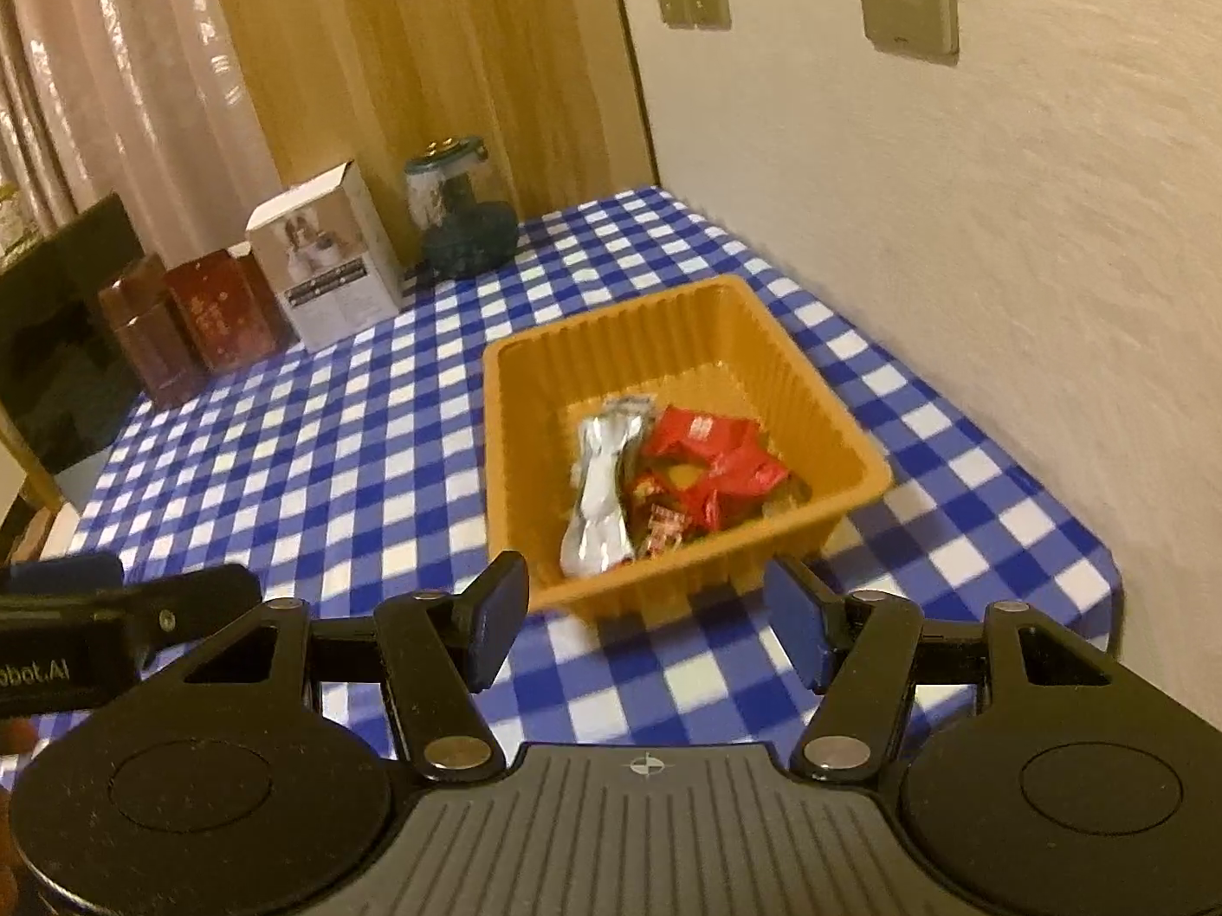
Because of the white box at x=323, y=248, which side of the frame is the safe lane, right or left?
right
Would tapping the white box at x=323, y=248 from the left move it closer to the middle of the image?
yes
